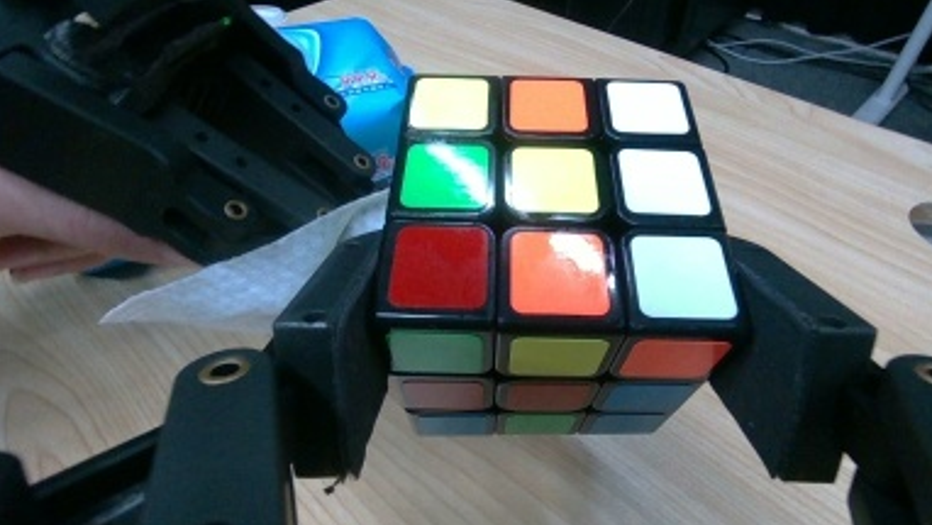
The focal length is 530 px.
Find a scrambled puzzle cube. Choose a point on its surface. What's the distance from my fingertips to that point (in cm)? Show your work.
Where the fingertips would meet: pixel (534, 277), depth ≈ 11.2 cm
Scrambled puzzle cube: pixel (562, 316), depth ≈ 6.9 cm
Forward = object depth - fingertip depth = 6.9 - 11.2 = -4.3 cm
Right of the fingertips ≈ 0.0 cm
Down from the fingertips ≈ 0.3 cm
Straight-line distance = √(forward² + right² + down²) = √((-4.3)² + 0.0² + 0.3²) = 4.3 cm
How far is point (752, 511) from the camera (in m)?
0.188
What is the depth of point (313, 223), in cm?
12.8
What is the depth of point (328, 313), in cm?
6.1
